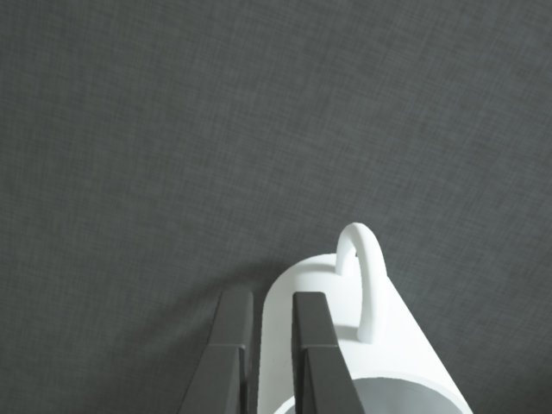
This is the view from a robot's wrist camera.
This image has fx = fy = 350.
> How far does the hand need to go straight ahead to be even with the mug?
A: 1.3 cm B: 0.7 cm C: 2.6 cm
C
> What is the fingertip distance to pixel [176, 72]?
A: 14.0 cm B: 23.9 cm
A
> Is the gap between the fingertips and pixel [52, 131] smaller than 30 cm?
A: No B: Yes
B
> Distance between end-effector fingertips and pixel [400, 265]?
A: 25.0 cm B: 13.8 cm C: 7.6 cm D: 45.2 cm
B
